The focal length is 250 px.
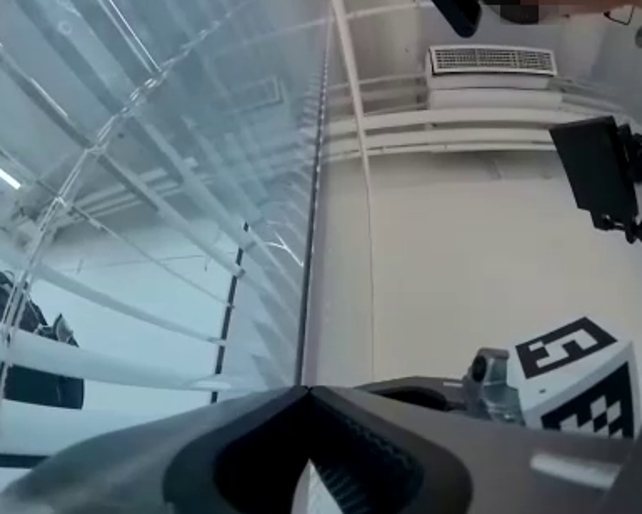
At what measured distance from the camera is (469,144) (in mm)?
1650

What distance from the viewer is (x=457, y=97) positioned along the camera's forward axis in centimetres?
146.9

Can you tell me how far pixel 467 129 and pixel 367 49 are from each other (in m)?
0.973

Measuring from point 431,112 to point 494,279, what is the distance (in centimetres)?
118.4

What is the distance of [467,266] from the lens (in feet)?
5.204

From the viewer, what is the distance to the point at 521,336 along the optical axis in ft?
4.365

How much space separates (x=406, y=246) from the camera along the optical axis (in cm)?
173.0

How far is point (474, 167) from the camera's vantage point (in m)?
1.915

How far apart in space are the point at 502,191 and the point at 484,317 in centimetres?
106.0

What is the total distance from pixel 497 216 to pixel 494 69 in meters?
1.034

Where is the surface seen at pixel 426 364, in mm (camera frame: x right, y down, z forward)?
(628, 635, 1388)

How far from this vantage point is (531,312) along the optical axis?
4.500 feet

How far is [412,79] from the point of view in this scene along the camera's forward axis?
66.58 inches

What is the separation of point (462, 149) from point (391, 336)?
4.717 ft

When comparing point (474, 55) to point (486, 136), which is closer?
point (474, 55)

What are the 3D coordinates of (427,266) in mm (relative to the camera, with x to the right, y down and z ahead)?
(717, 62, 1638)

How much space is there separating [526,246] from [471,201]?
20.64 inches

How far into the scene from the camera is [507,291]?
146.0cm

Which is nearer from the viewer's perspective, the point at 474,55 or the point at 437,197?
the point at 474,55

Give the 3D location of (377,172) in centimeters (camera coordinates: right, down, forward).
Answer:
(48.7, -71.3, 206.2)
